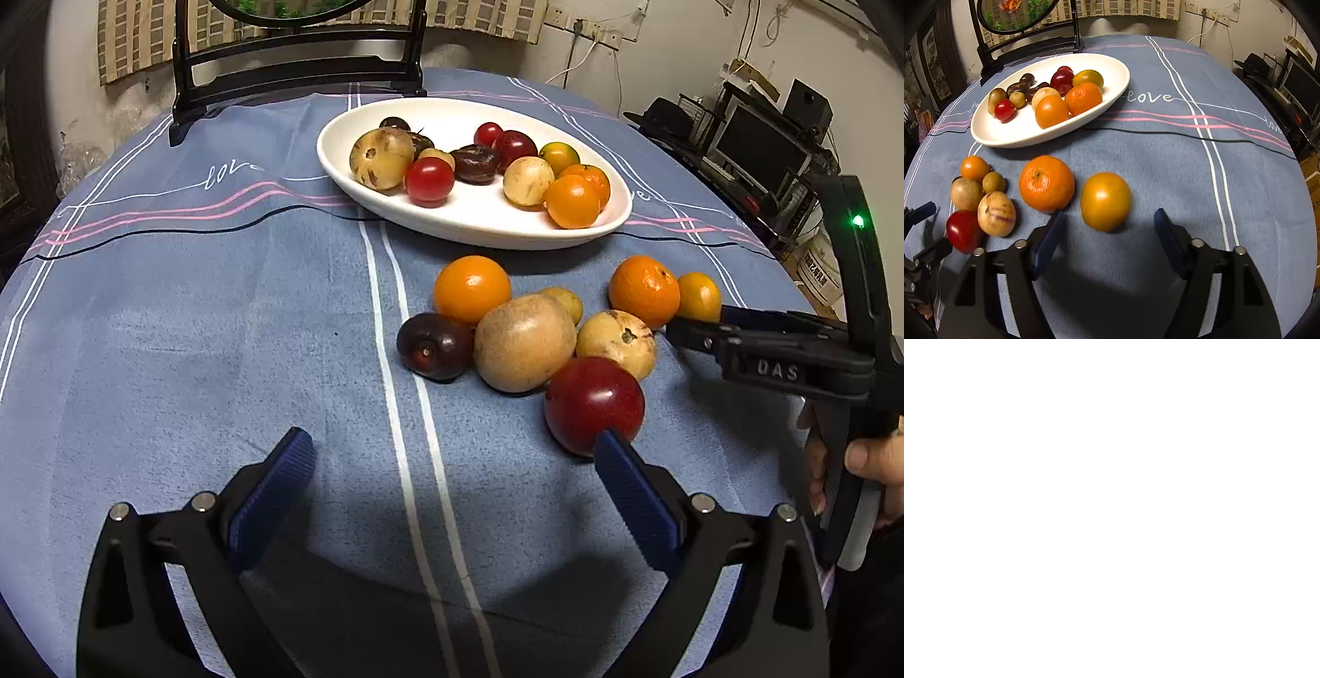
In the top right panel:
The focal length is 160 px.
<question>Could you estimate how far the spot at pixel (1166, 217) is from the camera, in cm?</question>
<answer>9.7</answer>
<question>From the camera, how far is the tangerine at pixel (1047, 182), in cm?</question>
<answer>10.5</answer>
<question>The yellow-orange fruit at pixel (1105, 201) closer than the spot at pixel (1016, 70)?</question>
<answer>yes</answer>
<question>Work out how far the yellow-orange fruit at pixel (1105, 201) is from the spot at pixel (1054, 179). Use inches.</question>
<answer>1.6</answer>
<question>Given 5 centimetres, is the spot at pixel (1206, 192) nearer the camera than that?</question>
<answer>no</answer>
